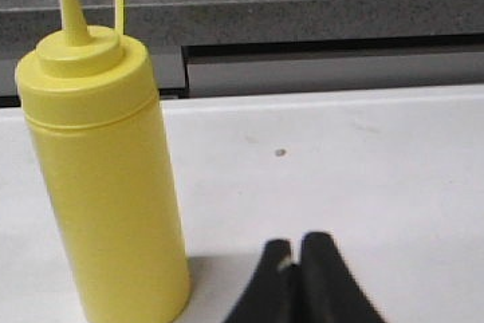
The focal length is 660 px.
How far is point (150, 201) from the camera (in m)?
0.335
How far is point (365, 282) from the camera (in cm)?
40.6
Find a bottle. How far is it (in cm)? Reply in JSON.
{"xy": [85, 83], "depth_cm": 29.6}
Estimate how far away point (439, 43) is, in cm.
60.1
